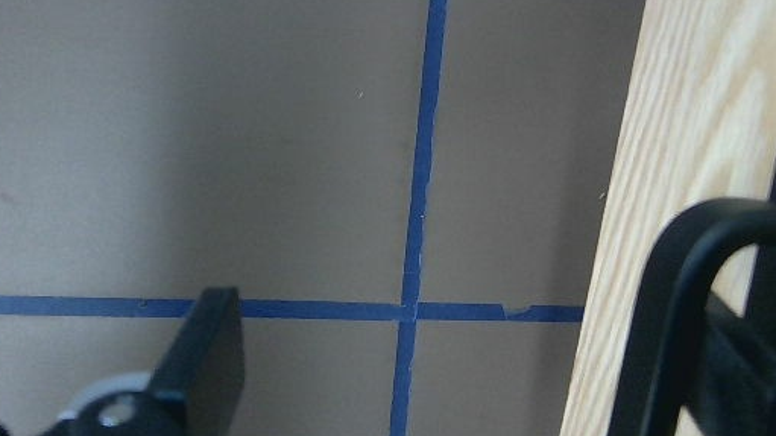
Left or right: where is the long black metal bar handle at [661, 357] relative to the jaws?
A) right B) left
A
